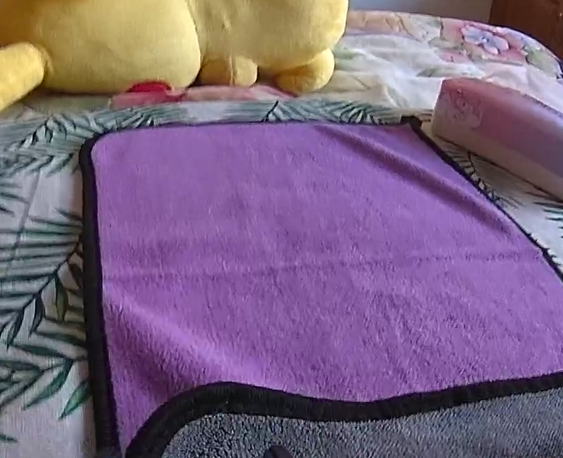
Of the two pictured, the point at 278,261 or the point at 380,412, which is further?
the point at 278,261

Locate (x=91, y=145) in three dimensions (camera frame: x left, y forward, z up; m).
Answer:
(0.132, 0.358, 0.063)

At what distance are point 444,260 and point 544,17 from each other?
1.613m

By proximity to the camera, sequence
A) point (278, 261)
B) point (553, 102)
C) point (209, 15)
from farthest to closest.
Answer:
point (553, 102) → point (209, 15) → point (278, 261)

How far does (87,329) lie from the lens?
209 mm

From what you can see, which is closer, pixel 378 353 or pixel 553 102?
pixel 378 353

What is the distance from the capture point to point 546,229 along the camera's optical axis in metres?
0.365

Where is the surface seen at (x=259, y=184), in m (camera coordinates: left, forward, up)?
(0.014, 0.332, 0.028)

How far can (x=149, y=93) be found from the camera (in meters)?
0.499

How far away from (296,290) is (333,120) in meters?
0.246

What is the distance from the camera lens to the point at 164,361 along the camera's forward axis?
19.5 cm

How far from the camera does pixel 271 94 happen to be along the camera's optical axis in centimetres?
55.9

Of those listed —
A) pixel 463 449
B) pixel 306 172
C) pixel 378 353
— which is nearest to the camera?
pixel 463 449

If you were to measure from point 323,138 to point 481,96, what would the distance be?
151mm

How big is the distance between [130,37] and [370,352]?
1.260 feet

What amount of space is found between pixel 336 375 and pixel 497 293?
0.122m

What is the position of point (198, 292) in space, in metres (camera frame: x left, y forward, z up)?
(0.038, 0.240, -0.029)

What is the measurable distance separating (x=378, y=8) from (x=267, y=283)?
63.68 inches

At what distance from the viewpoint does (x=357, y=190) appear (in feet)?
1.128

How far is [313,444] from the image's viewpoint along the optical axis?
158 mm

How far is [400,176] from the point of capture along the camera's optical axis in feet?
1.226

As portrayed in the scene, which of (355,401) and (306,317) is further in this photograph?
(306,317)

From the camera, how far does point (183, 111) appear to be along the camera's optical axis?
431mm
